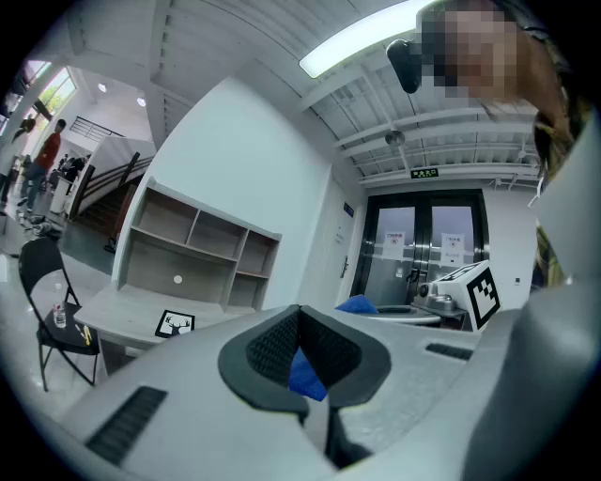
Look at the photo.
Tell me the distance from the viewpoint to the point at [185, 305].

Maybe 0.635 meters.

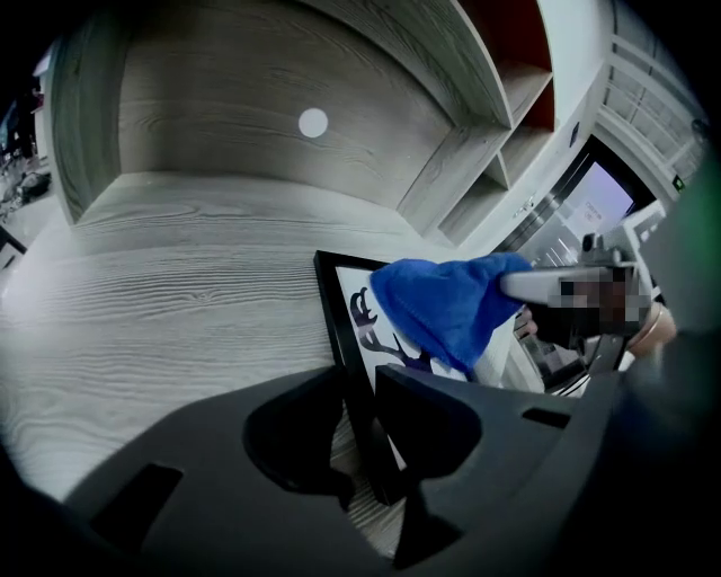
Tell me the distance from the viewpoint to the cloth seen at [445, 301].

Maybe 0.151 meters.

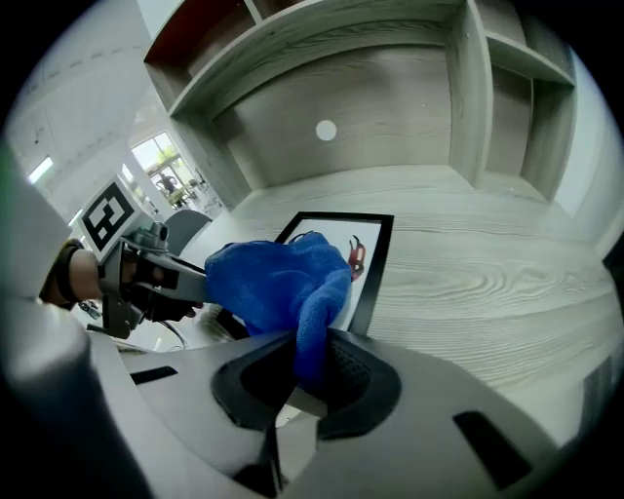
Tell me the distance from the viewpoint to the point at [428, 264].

Maybe 0.132 meters.

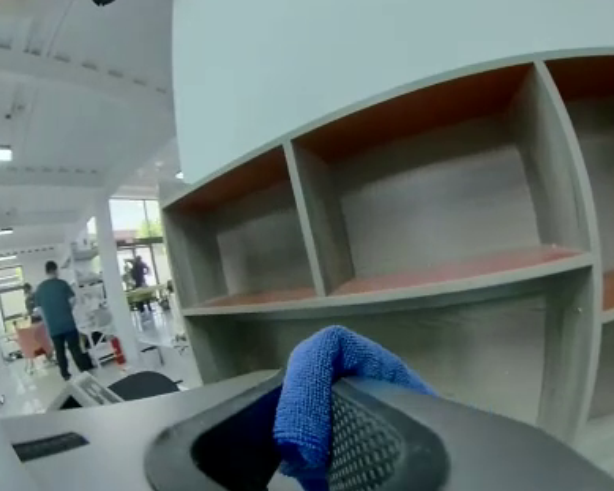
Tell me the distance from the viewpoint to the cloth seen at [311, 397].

Maybe 0.079 meters.

